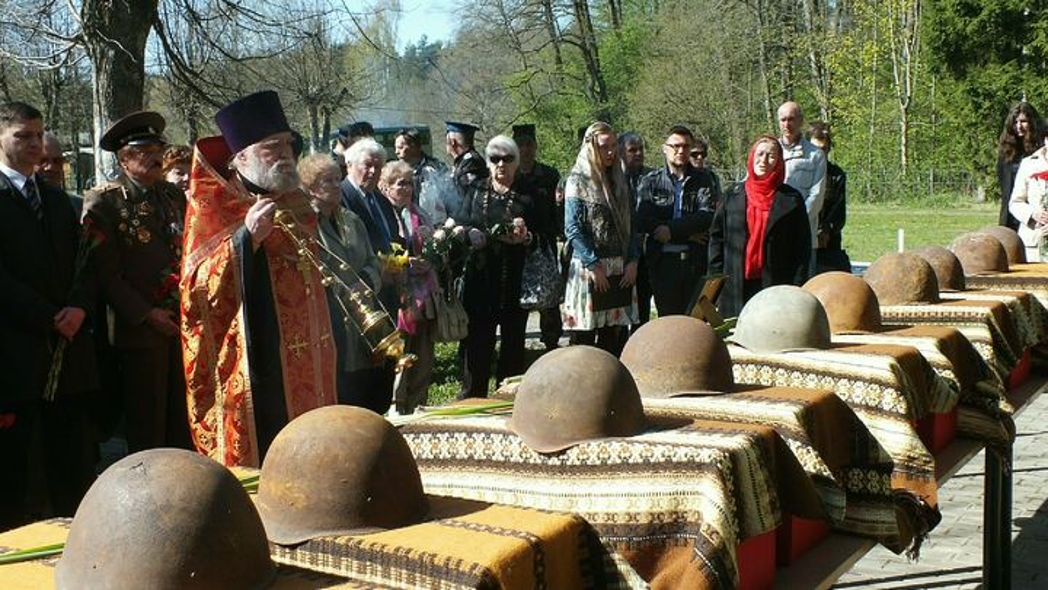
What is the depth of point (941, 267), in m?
6.145
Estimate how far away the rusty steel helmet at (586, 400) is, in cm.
300.9
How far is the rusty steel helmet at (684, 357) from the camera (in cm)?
364.8
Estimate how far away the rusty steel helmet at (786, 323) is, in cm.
436.7
